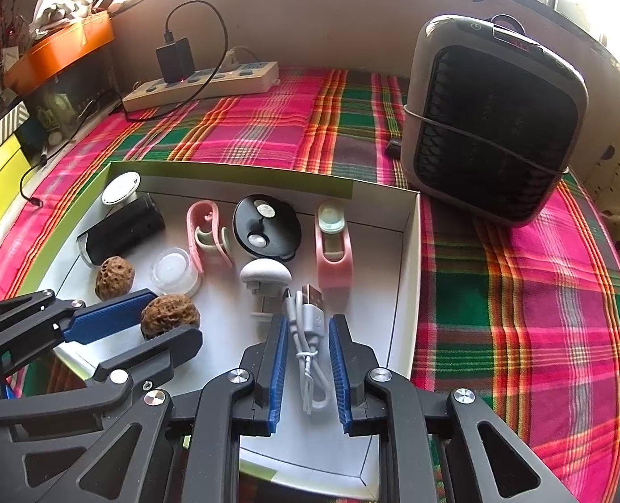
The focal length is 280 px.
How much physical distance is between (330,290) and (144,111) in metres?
0.399

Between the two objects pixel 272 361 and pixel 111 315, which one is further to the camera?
pixel 111 315

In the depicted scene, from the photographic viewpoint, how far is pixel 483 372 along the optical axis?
11.5cm

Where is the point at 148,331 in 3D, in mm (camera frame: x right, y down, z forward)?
(-78, 38, 112)

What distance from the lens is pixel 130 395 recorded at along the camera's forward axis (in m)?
0.072

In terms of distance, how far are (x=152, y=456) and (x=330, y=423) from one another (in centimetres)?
8.4

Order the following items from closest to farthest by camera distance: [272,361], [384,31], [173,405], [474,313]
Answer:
[173,405] → [272,361] → [474,313] → [384,31]

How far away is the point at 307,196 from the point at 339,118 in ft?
0.486

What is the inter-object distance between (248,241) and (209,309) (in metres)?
0.044

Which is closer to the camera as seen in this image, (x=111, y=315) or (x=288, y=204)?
(x=111, y=315)

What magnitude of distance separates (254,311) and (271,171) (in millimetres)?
80

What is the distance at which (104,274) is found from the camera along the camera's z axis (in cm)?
12.9

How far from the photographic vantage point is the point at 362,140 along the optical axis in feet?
0.764

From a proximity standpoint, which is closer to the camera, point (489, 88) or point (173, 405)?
point (173, 405)

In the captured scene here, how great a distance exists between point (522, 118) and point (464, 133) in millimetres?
39

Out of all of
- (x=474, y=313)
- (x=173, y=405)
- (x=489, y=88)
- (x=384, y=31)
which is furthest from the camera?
(x=384, y=31)

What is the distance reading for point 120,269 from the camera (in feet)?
0.437

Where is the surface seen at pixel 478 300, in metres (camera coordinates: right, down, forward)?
(0.100, 0.029, 0.140)

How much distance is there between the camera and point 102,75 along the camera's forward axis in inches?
13.77

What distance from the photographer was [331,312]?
139 millimetres

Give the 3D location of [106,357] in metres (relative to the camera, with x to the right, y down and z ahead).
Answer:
(-0.121, 0.063, 0.122)

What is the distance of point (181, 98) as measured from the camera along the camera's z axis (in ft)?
1.050

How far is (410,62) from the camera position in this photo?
33.3 centimetres
